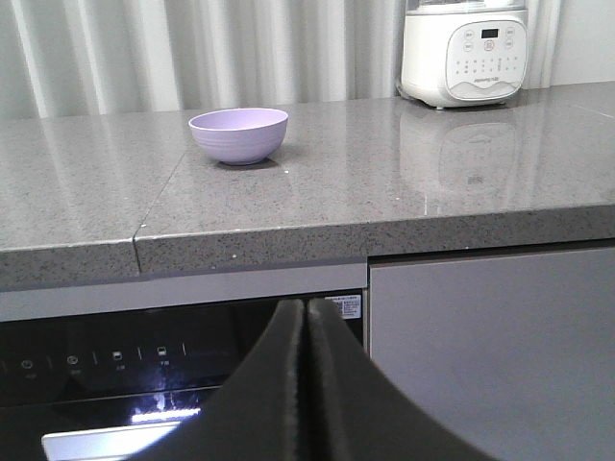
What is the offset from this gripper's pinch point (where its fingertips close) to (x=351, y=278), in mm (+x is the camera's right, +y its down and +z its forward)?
(46, 38, 386)

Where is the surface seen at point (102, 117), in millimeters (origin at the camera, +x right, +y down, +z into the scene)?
(-429, -203, 1002)

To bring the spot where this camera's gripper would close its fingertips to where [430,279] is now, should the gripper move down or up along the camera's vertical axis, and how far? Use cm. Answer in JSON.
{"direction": "down", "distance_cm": 3.9}

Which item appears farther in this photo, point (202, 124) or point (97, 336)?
point (202, 124)

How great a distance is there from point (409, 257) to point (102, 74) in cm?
81.1

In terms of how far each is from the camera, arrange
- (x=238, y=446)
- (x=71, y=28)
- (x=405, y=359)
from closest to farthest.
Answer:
1. (x=238, y=446)
2. (x=405, y=359)
3. (x=71, y=28)

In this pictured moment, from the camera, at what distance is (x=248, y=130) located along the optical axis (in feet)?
1.939

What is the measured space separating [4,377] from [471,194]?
1.775ft

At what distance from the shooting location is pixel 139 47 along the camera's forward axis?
1020mm

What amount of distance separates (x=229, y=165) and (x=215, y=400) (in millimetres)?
585

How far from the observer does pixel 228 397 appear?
0.075 metres

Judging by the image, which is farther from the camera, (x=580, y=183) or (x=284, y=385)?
(x=580, y=183)

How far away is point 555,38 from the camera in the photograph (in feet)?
3.374

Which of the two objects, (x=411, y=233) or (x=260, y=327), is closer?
(x=411, y=233)

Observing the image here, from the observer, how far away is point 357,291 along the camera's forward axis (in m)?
0.515

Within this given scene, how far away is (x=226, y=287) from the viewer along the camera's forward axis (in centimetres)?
49.8

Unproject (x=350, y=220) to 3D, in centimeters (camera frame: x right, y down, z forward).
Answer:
(4.2, 0.6, 46.5)

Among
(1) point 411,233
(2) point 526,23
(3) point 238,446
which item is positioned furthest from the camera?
(2) point 526,23

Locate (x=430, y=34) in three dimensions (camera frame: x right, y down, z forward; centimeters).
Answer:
(21.8, -32.0, 84.8)

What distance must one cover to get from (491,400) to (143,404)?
0.417m

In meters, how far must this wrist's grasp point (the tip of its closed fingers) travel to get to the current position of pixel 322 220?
0.349

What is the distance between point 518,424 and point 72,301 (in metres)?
0.553

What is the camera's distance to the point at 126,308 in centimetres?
49.6

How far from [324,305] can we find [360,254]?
1.201 feet

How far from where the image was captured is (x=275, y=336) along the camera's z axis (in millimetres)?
95

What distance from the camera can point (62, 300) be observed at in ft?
1.587

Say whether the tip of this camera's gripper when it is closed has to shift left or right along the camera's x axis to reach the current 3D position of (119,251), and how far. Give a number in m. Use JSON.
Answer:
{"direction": "left", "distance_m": 0.177}
